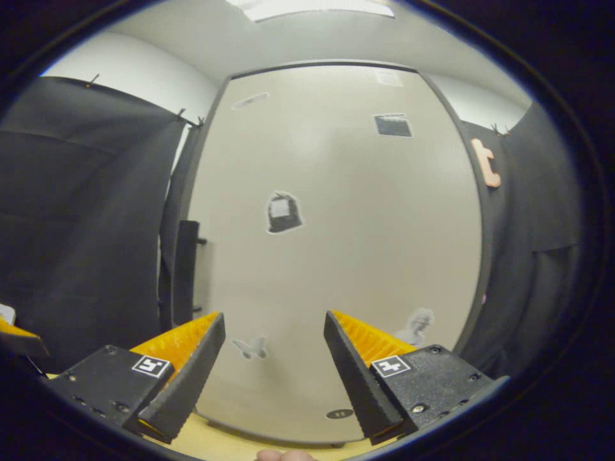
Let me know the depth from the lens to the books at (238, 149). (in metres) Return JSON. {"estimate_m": null}
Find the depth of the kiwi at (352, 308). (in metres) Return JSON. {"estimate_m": null}
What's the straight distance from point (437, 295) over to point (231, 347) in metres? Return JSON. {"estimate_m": 0.264}
